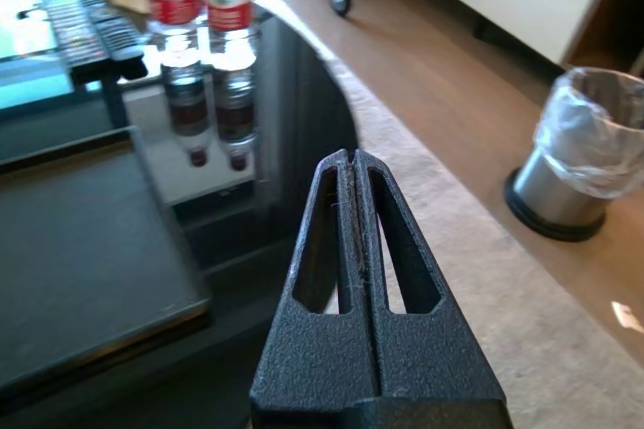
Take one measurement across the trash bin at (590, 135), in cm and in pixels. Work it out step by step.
Physical size ≈ 22.7 cm
Endpoints: (548, 98), (642, 182)
Apparent size = √((642 - 548)² + (182 - 98)²) = 126 px
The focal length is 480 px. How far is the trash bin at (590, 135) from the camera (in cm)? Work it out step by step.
Distance from the camera = focal length · physical size / apparent size = 480 · 22.7 / 126 = 86.5 cm
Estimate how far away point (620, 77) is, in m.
0.959
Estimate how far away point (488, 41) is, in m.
1.649
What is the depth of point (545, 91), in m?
1.473
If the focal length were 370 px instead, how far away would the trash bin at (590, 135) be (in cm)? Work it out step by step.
Distance from the camera = focal length · physical size / apparent size = 370 · 22.7 / 126 = 66.7 cm
